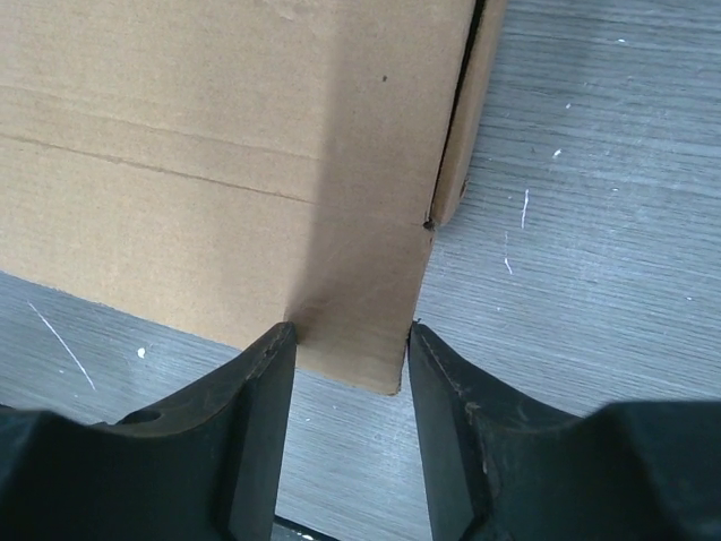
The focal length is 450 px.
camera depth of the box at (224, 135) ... 134 mm
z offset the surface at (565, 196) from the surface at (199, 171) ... 41 mm
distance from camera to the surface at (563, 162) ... 175 mm
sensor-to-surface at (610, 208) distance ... 177 mm
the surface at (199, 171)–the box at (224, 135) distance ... 15 mm
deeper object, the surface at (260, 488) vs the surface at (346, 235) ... the surface at (346, 235)
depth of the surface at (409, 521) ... 285 mm
